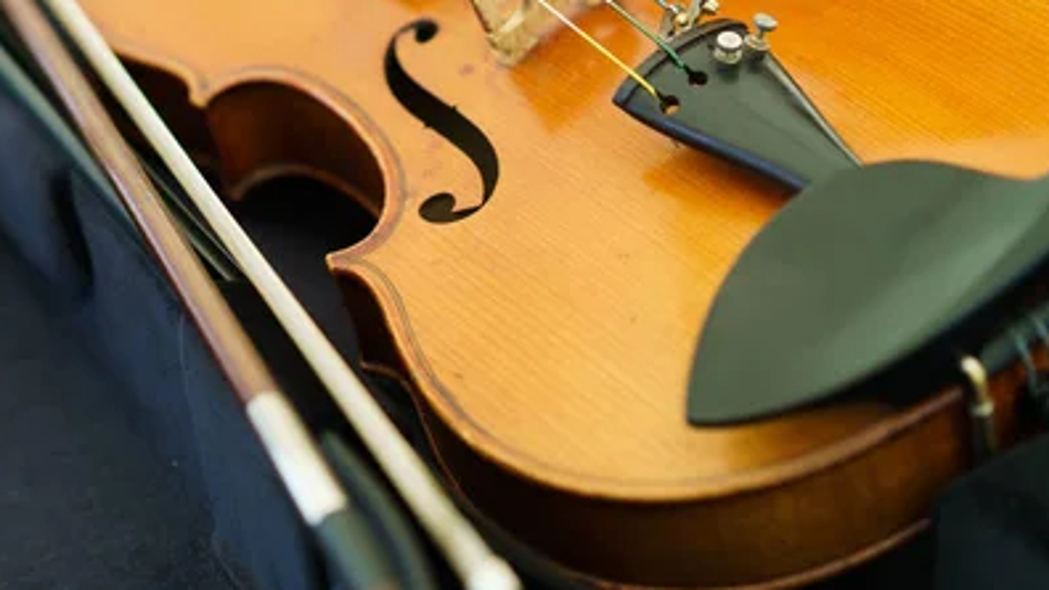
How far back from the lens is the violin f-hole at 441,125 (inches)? Approximately 19.4 inches.
